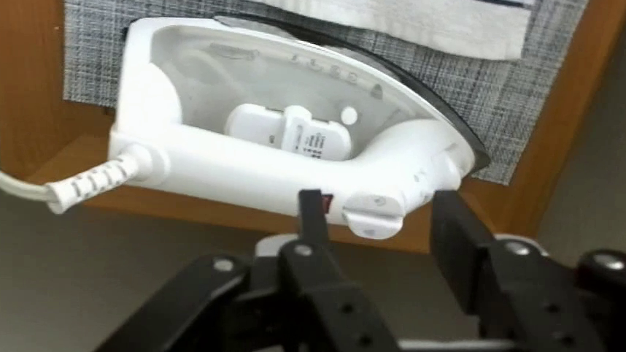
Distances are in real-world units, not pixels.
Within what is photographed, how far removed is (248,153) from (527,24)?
0.686 ft

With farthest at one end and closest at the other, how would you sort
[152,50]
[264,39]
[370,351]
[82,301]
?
[82,301], [264,39], [152,50], [370,351]

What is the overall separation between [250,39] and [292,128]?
60 millimetres

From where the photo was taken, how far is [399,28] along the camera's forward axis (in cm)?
34.9

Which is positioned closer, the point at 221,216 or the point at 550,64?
the point at 550,64

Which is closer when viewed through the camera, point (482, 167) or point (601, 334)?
point (601, 334)

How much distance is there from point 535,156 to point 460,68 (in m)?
0.09

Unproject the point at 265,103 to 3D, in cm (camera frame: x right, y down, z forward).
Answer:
(-2.9, -4.4, 32.0)

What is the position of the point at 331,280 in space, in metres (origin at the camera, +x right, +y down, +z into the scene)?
(0.004, 0.022, 0.114)

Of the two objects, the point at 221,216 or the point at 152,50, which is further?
the point at 221,216

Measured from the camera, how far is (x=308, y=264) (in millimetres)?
122

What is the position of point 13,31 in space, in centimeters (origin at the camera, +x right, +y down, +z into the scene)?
(-20.2, -9.7, 34.7)

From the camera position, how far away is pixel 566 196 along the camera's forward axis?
0.50 metres

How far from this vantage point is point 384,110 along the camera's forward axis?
0.33 meters

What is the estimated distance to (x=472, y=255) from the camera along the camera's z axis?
0.14m

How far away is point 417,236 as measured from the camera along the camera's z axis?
428 mm

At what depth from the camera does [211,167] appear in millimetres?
258

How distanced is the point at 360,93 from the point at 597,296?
22.5 cm

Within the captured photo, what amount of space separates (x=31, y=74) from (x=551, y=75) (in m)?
0.35

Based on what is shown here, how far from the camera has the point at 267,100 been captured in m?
0.32

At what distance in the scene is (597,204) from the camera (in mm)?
469

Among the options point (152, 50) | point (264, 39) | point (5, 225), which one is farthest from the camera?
point (5, 225)

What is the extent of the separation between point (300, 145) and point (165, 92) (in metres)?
0.09
